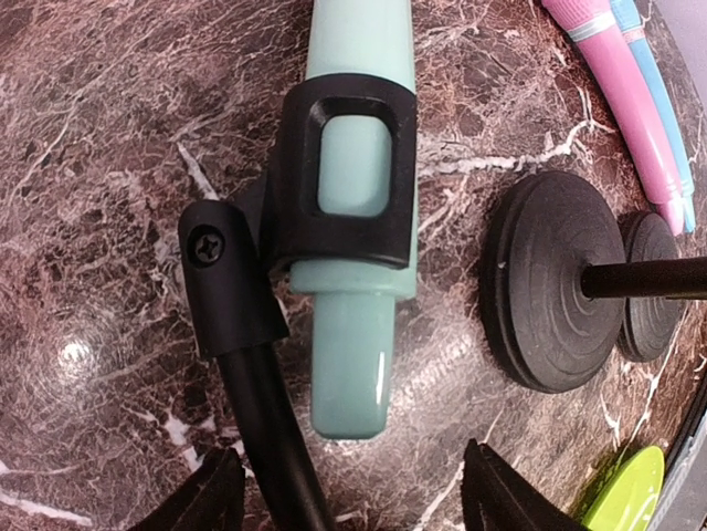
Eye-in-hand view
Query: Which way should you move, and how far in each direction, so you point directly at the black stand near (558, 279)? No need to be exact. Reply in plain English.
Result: 94 millimetres right and 20 millimetres up in the end effector's frame.
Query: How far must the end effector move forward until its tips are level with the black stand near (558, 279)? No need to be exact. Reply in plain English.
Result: That'd be 76 millimetres.
